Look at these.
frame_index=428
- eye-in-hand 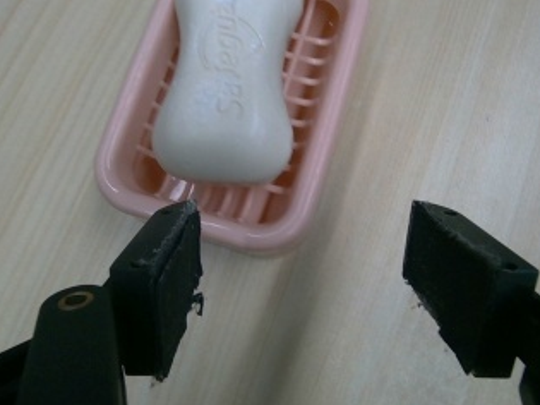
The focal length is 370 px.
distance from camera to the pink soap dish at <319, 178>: 5.3 inches.
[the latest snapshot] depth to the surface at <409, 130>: 6.7 inches.
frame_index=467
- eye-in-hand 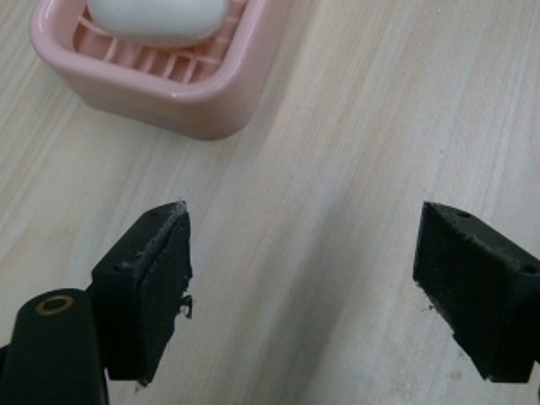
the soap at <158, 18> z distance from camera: 5.0 inches.
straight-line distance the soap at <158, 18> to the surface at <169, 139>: 2.0 inches.
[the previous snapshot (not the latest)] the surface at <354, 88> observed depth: 6.9 inches.
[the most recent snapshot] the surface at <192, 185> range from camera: 6.2 inches.
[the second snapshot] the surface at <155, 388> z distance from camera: 5.6 inches.
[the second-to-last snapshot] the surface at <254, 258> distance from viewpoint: 6.4 inches.
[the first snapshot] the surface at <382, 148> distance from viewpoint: 6.6 inches.
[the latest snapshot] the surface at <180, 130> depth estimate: 6.2 inches.
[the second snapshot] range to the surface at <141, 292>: 2.7 inches.
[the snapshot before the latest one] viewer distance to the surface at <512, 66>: 6.8 inches.
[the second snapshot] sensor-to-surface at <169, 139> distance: 6.3 inches.
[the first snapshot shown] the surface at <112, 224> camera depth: 6.7 inches.
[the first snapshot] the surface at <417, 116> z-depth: 6.7 inches.
